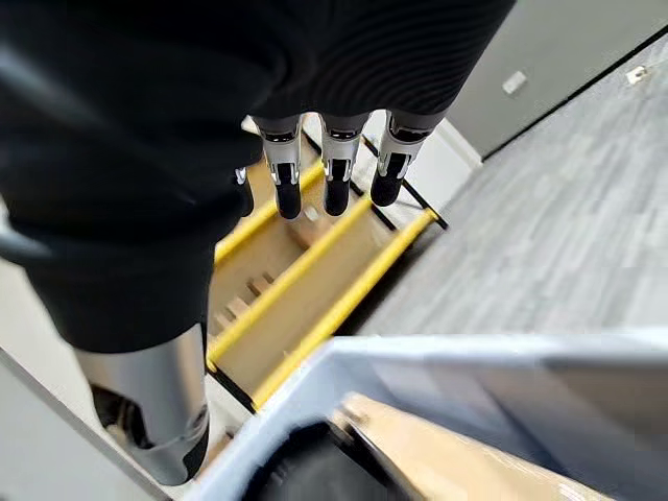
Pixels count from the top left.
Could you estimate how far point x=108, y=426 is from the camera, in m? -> 0.085
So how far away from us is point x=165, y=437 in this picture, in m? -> 0.089
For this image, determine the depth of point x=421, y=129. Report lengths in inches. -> 4.7
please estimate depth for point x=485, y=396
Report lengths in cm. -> 20.9
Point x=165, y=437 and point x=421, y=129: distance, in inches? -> 5.0
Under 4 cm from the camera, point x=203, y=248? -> no
